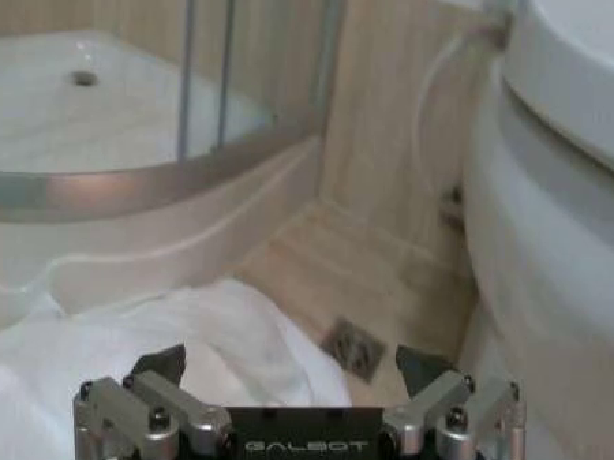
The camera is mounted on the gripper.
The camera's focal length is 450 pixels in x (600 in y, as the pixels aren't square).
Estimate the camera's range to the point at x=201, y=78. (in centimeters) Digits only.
74.4
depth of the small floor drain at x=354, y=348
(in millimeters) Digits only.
830
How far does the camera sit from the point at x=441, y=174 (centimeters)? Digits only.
103.5
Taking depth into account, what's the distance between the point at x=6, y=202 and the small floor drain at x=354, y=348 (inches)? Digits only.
23.8
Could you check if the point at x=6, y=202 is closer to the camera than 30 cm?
No.
